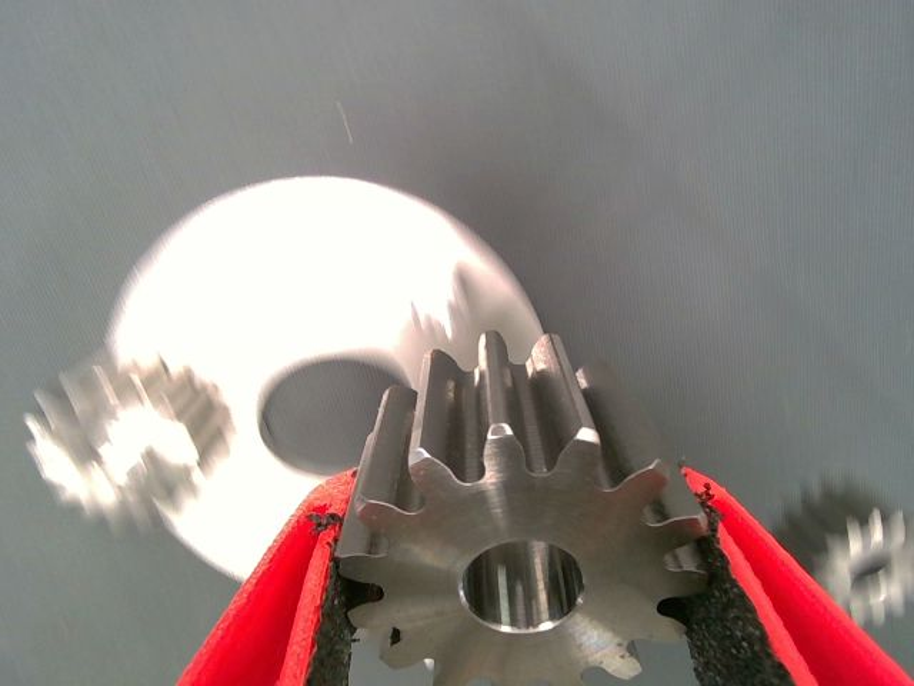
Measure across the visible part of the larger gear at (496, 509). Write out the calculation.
True size ≈ 4.5 cm
Edges: (350, 509), (700, 509)
Size in the image = 700 - 350 = 350 px
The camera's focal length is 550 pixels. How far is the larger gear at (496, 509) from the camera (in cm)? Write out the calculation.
Depth = focal length · true size / size in the image = 550 · 4.5 / 350 = 7.1 cm
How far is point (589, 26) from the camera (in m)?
0.14
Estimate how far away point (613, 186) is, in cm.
16.0
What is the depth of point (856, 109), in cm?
15.8
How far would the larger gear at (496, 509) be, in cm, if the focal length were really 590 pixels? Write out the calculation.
Depth = focal length · true size / size in the image = 590 · 4.5 / 350 = 7.6 cm
